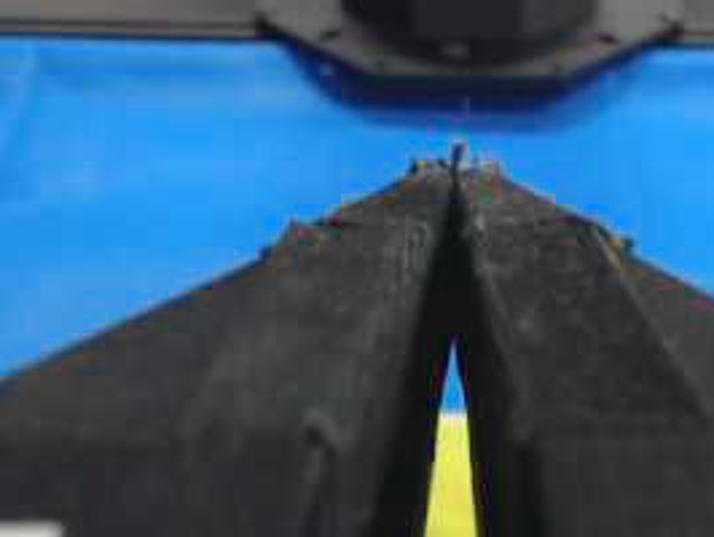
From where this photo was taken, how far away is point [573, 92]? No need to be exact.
Its depth is about 771mm.

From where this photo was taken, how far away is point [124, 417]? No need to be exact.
Its depth is about 86mm.

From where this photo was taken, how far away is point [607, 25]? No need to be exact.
Its depth is about 777mm.

